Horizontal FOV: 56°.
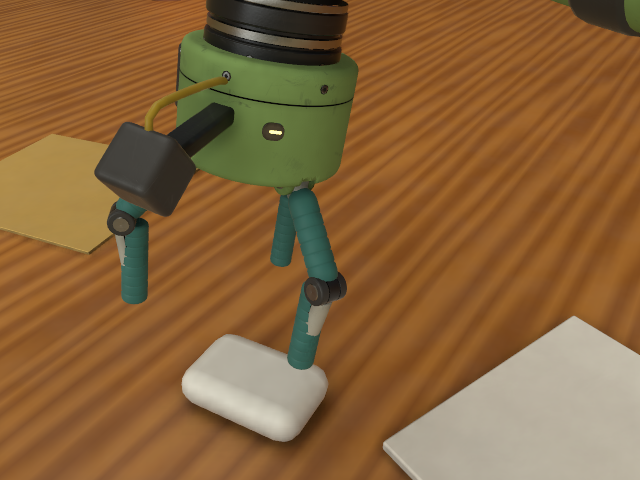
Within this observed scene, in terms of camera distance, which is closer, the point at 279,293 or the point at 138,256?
the point at 138,256

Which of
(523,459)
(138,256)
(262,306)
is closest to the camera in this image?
(138,256)

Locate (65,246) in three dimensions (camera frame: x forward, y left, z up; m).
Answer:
(0.624, 0.262, -0.007)

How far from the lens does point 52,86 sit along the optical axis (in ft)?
3.411

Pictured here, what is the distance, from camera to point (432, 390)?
45.3 centimetres

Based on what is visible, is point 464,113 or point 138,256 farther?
point 464,113

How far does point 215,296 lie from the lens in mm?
553

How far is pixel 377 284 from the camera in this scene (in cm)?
56.0

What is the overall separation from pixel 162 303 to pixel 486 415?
0.295m

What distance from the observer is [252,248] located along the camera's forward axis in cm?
61.5

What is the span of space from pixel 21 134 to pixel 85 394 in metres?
0.554

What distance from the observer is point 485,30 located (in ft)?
4.032

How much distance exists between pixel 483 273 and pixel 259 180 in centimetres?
35.4

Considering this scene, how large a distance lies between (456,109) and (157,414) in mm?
640

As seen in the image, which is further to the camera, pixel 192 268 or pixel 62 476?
pixel 192 268

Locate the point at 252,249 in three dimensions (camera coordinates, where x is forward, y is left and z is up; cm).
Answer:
(61.4, 6.8, -1.0)

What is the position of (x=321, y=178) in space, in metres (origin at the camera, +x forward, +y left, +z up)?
(0.284, -0.001, 0.029)

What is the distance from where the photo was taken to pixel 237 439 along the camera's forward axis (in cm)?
42.2

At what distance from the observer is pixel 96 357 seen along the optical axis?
494mm

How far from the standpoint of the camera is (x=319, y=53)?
0.261m

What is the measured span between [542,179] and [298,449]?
460 millimetres

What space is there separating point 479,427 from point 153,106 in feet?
1.034

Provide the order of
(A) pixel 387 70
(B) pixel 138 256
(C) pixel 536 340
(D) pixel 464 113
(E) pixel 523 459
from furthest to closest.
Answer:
(A) pixel 387 70 → (D) pixel 464 113 → (C) pixel 536 340 → (E) pixel 523 459 → (B) pixel 138 256
